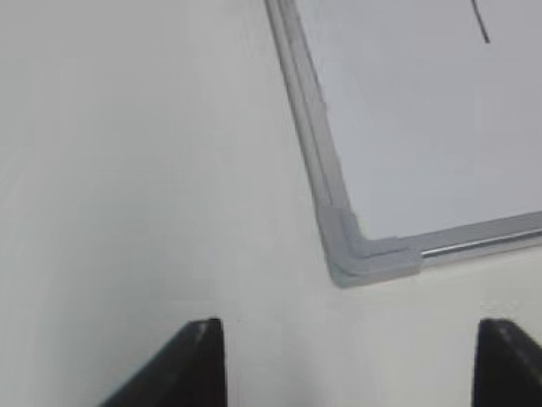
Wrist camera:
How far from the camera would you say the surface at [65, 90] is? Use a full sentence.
The scene depth at the surface at [65, 90] is 0.454 meters.
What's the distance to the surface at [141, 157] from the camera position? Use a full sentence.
The surface at [141, 157] is at a depth of 0.425 meters.
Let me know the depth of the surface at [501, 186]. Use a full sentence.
The camera is separated from the surface at [501, 186] by 0.393 meters.
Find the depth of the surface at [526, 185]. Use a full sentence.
The estimated depth of the surface at [526, 185] from the camera is 0.392 meters.
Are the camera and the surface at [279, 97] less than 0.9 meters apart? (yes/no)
yes
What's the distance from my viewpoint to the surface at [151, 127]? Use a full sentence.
Relative to the camera, the surface at [151, 127] sits at a depth of 0.435 meters.
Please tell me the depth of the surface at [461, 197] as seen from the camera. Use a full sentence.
The picture puts the surface at [461, 197] at a depth of 0.392 meters.
